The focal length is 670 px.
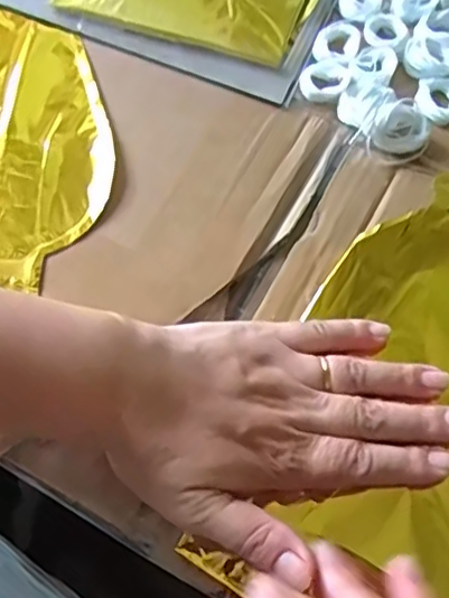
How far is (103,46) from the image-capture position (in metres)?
0.408

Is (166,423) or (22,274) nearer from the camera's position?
(166,423)

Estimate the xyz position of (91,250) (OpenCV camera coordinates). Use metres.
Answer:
(-0.069, -0.025, 0.352)

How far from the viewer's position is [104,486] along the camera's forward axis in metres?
0.308

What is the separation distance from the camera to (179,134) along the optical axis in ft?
1.265

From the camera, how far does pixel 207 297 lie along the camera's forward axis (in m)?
0.344

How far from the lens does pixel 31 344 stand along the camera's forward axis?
10.36 inches

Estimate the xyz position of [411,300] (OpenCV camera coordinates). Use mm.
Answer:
(95, 1, 341)

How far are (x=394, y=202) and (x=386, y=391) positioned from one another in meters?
0.113

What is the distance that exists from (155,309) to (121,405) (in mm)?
75

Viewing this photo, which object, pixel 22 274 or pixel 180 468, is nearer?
pixel 180 468

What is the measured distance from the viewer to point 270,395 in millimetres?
295

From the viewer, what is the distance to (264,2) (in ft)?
1.366

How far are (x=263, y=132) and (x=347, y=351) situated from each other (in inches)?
5.54

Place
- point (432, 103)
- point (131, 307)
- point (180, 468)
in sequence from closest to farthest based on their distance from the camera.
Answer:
1. point (180, 468)
2. point (131, 307)
3. point (432, 103)

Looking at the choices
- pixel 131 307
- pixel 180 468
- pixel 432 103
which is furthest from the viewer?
pixel 432 103

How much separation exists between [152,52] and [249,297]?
0.167 m

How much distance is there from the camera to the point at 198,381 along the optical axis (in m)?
0.286

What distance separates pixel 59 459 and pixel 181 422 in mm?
74

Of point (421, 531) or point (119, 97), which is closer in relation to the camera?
point (421, 531)

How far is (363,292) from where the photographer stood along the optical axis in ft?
1.119

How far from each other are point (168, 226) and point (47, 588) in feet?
0.940

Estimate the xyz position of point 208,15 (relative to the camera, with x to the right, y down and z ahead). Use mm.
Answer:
(-9, -172, 413)
